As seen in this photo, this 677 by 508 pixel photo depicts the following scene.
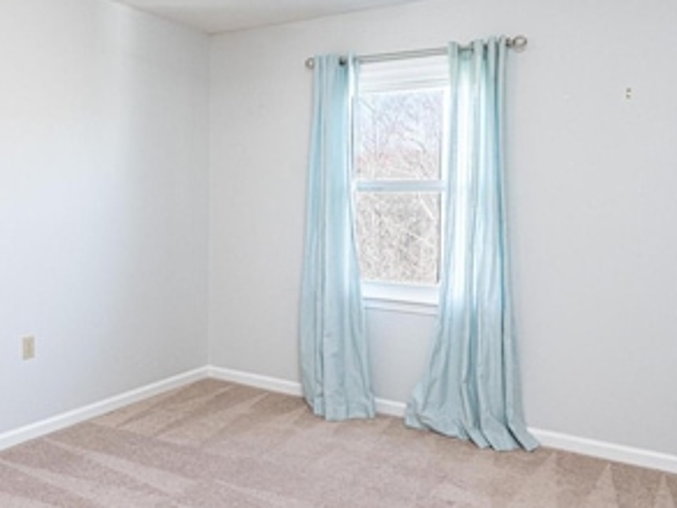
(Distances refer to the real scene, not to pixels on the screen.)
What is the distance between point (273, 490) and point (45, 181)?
1950mm

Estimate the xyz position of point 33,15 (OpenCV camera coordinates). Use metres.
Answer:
(-1.60, -1.26, 3.36)

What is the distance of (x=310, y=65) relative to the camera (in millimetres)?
4340

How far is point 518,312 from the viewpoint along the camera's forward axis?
3916 mm

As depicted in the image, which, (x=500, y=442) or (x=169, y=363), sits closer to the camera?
(x=500, y=442)

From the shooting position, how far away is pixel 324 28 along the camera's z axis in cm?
433

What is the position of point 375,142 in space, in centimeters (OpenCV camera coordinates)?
(21, -70, 433)

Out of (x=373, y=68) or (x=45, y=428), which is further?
(x=373, y=68)

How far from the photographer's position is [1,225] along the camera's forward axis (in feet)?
10.8

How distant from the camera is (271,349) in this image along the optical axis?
4686 mm

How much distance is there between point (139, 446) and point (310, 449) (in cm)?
87

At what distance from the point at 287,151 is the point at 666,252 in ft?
7.18

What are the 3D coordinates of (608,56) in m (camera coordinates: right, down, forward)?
(1.33, -1.00, 3.65)

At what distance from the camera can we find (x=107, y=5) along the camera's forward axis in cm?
385

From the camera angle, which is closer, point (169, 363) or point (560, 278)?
point (560, 278)

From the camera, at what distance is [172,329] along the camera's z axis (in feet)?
14.9

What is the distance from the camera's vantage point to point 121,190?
406 cm

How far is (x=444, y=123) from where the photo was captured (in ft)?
13.6

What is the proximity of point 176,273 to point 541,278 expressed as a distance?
224 centimetres

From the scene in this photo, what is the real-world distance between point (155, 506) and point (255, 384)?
188 centimetres

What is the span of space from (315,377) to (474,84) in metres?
1.96
